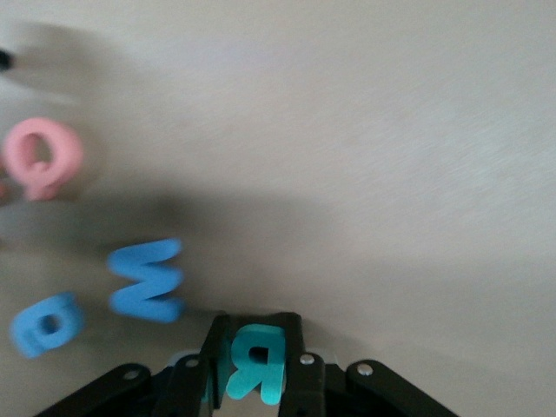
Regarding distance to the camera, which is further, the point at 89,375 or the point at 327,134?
the point at 89,375

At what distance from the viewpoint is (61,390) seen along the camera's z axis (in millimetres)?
173

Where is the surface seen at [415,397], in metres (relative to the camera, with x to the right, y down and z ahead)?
(0.039, 0.054, 0.095)

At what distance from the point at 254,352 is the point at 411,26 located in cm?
15.7

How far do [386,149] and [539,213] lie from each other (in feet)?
0.23

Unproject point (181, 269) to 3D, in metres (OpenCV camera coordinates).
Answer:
(-0.048, 0.029, 0.162)

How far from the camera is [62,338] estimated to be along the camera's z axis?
0.527 ft

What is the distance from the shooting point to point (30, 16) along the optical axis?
0.16 m

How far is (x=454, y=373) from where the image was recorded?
15.1 centimetres

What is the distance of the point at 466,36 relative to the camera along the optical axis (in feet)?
0.46

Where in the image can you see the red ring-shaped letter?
(41, 155)

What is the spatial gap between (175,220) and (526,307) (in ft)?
0.54

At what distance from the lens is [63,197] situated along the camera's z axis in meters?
0.17

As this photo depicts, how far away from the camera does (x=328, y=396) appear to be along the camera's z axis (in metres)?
0.10

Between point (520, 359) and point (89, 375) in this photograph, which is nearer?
point (520, 359)

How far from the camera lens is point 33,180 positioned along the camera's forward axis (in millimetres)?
157

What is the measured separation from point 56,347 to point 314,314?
126mm

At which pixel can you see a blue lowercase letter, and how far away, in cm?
[48, 323], 16.5 cm
